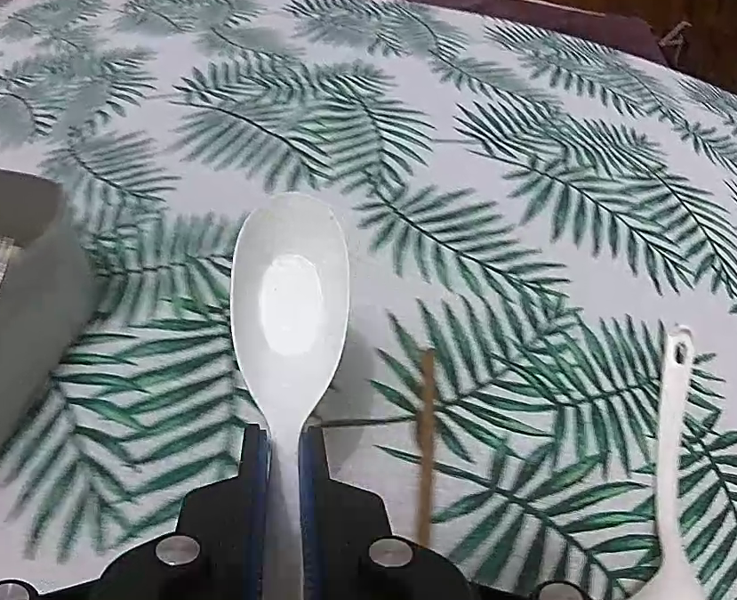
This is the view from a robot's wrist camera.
the depth at the smooth white oval spoon seen at (291, 306)?
1: 11.5 in
2: 5.8 in
=> 2
the depth at the spot at pixel (221, 270)?
1: 6.1 in
2: 15.0 in
3: 23.6 in
4: 9.5 in
=> 4
the depth at the spot at pixel (170, 212)?
1: 5.1 in
2: 2.5 in
3: 10.6 in
4: 1.2 in
=> 3
the depth at the spot at pixel (381, 301)?
1: 5.9 in
2: 14.8 in
3: 3.7 in
4: 9.3 in
=> 4
the depth at the spot at pixel (419, 477)?
1: 7.2 in
2: 15.0 in
=> 1
the depth at the spot at pixel (616, 107)?
1: 9.9 in
2: 15.9 in
=> 2
How much distance separates the camera from the spot at pixel (334, 484)?
1: 6.4 in
2: 4.0 in
3: 2.5 in
4: 1.5 in
=> 2
